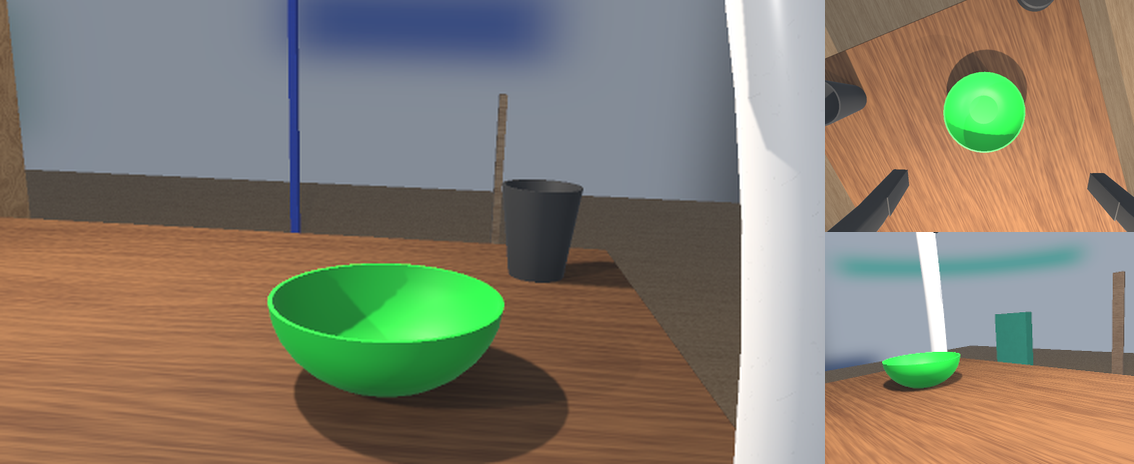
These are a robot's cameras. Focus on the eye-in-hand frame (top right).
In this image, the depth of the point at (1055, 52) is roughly 41.6 centimeters.
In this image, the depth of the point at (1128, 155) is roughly 113.2 centimeters.
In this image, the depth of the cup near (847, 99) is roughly 35.4 centimeters.
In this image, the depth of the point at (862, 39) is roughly 100.6 centimeters.
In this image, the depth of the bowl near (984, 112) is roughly 43.6 centimeters.
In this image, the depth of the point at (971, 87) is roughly 41.4 centimeters.
